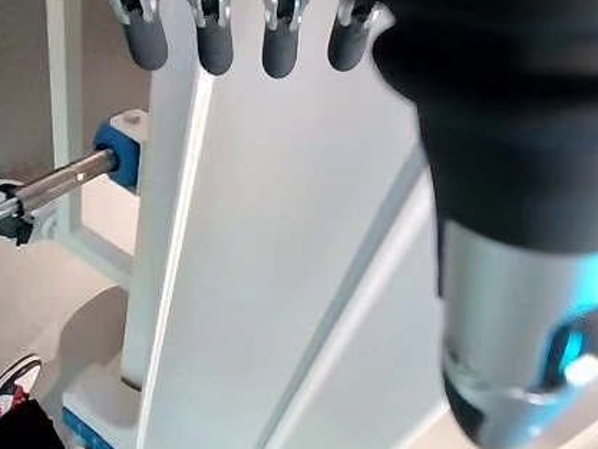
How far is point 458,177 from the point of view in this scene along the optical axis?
0.216 feet

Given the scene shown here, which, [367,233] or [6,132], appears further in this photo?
[6,132]

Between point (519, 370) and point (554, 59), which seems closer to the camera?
point (554, 59)

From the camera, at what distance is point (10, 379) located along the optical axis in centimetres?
90.0

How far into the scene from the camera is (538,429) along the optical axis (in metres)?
0.092

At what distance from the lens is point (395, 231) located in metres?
0.226

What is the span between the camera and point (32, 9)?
2.121 feet

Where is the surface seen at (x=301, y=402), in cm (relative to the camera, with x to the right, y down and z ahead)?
(0.1, 11.9, 30.6)

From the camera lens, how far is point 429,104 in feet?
0.203

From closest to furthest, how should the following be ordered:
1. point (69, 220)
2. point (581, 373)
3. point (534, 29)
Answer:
point (534, 29), point (581, 373), point (69, 220)

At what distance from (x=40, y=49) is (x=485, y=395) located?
2.670 feet

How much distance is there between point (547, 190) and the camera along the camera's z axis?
2.36 inches

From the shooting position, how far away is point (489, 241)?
0.069 m

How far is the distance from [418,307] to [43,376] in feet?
3.372

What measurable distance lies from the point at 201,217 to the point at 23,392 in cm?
89.2

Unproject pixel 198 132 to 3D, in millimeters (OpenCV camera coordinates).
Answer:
(-58, -53, 252)

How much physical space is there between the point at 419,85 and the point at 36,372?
112.1 centimetres

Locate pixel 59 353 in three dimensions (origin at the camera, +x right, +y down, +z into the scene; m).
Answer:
(-0.578, 0.312, 1.044)

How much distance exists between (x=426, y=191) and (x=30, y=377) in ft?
3.382

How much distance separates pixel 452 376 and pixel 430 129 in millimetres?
52

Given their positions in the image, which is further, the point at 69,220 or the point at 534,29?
the point at 69,220

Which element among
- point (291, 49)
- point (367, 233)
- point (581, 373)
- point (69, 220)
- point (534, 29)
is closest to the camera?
point (534, 29)

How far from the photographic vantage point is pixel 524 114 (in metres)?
0.055
